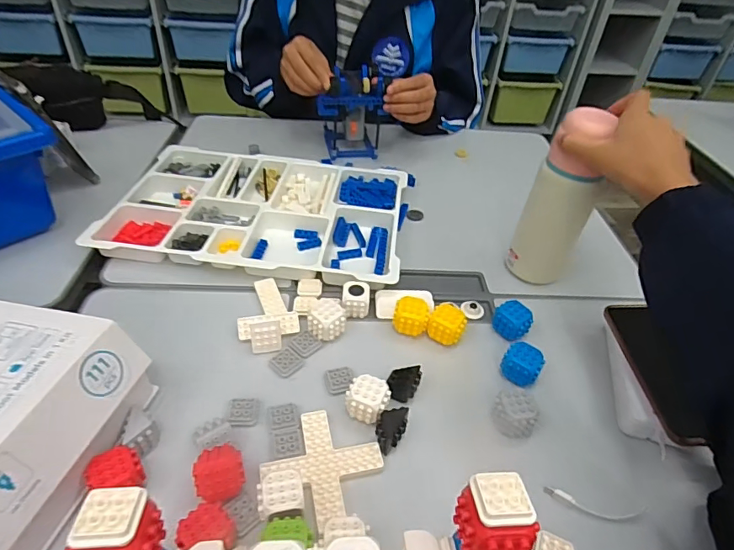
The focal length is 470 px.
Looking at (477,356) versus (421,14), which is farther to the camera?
(421,14)

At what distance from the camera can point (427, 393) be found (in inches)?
18.53

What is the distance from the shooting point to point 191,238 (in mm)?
607

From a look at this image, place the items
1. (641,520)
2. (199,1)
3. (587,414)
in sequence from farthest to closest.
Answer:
(199,1)
(587,414)
(641,520)

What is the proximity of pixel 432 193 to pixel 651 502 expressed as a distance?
1.643ft

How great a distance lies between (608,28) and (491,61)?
50.3 centimetres

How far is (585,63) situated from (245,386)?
2.233 m

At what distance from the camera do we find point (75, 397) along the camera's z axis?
1.162 feet

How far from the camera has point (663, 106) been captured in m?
1.196

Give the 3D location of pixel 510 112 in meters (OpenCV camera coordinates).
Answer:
(0.677, -0.769, 2.226)

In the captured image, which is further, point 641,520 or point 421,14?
point 421,14

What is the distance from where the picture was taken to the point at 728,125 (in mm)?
1117

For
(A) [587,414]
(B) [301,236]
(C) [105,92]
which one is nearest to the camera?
(A) [587,414]

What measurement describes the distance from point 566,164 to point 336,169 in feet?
1.158

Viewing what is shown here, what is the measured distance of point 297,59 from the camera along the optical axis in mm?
719

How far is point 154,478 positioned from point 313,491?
0.135 meters

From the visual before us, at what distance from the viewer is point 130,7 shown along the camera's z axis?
5.918 ft

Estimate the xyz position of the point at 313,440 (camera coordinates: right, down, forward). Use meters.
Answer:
(-0.047, 0.146, 0.415)

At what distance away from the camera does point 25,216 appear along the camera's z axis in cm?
58.4

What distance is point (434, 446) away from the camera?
0.434 metres

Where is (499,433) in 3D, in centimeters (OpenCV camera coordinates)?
(12.3, 14.7, 43.8)

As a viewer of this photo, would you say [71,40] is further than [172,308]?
Yes

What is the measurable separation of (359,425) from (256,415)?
0.312 ft
